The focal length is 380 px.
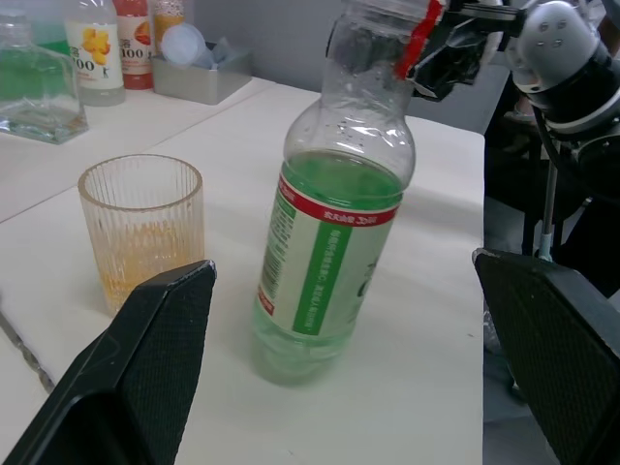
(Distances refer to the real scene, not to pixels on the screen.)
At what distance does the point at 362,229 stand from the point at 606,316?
120 mm

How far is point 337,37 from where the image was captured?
0.526 ft

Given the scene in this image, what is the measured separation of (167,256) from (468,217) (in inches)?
12.84

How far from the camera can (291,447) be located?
20.2 cm

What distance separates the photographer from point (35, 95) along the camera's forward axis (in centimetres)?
40.8

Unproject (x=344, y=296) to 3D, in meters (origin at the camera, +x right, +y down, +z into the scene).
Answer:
(0.019, 0.035, 0.201)

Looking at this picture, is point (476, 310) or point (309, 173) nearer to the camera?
point (309, 173)

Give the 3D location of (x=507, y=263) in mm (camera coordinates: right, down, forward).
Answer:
(44, 7, 85)

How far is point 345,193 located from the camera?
17.2 cm

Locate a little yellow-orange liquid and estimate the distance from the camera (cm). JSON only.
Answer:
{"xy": [137, 272], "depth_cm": 23.2}

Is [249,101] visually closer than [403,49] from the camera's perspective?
No

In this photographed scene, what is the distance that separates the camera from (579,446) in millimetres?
64

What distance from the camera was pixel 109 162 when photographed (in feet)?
0.775

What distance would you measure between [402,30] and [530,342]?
123 mm

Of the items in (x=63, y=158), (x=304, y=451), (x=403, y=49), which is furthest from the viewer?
(x=63, y=158)

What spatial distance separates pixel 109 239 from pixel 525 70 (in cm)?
31.3

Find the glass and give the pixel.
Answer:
[141, 232]

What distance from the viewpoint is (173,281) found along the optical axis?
0.077 metres

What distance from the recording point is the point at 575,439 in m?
0.065
